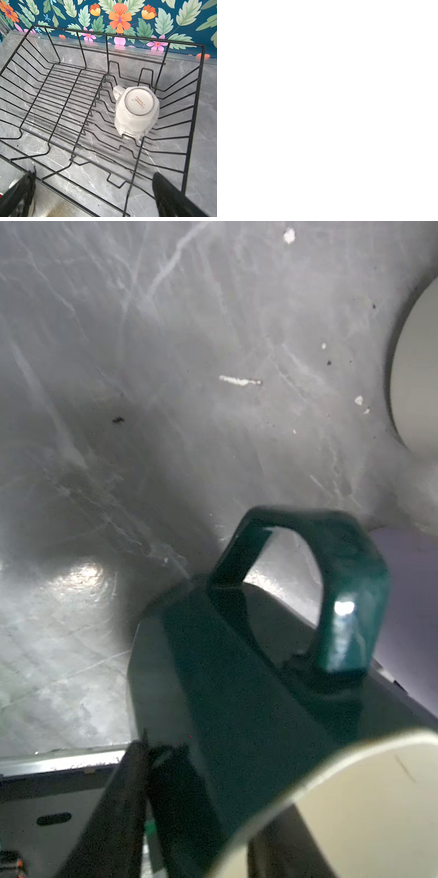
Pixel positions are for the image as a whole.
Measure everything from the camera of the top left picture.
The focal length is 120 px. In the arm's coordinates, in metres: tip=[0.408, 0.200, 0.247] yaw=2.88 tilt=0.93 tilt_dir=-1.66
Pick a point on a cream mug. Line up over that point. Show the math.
Cream mug: pixel (134, 112)
Where the gripper would land: (112, 173)
Error right in the picture: about 0.051 m
Error up in the picture: about 0.084 m
Picture right, in the arm's axes = (cos(yaw), sin(yaw)) = (cos(2.88), sin(2.88)) = (-0.966, 0.259)
Picture up, in the arm's axes = (-sin(yaw), cos(yaw)) = (-0.259, -0.966)
Move = error right * picture right + error up * picture up = 0.051 * (-0.966, 0.259) + 0.084 * (-0.259, -0.966) = (-0.071, -0.068) m
Goal = tip + move = (0.408, 0.200) + (-0.071, -0.068) = (0.337, 0.132) m
Distance to move = sqrt((-0.071)^2 + (-0.068)^2) = 0.098 m
Lined up before moving (within 0.02 m)? 0.098 >= 0.02, so no
